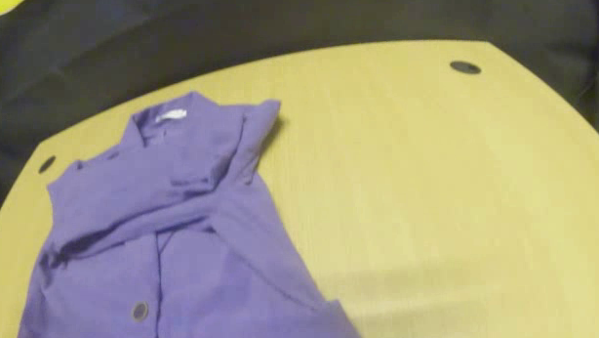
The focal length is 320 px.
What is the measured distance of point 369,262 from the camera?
0.794 feet

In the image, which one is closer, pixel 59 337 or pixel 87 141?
pixel 59 337

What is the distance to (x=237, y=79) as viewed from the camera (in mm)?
580

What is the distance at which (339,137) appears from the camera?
15.03 inches

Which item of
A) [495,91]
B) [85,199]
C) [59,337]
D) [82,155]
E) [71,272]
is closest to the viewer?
[59,337]

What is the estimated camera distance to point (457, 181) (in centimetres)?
29.5

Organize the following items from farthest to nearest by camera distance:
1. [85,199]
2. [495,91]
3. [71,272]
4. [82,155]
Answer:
[82,155], [495,91], [85,199], [71,272]

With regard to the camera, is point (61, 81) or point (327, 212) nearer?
point (327, 212)

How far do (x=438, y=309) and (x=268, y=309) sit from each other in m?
0.133

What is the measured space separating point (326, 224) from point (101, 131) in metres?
0.557

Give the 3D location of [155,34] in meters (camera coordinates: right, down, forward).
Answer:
(-0.282, -0.334, 0.548)

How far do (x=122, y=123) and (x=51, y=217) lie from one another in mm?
262

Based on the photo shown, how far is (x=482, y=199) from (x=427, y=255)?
95 millimetres

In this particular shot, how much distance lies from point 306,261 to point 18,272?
45.6 centimetres

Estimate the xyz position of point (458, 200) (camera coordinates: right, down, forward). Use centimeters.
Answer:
(15.4, 2.7, 27.6)

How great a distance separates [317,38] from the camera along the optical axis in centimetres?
59.9

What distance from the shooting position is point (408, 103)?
42.0 cm

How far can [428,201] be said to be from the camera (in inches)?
11.05

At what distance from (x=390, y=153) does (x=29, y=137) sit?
935mm

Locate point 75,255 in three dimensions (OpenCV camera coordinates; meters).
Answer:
(-0.259, 0.097, 0.281)

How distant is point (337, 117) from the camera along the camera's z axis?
16.41 inches

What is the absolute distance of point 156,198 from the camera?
12.26 inches

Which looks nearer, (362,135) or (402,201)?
(402,201)
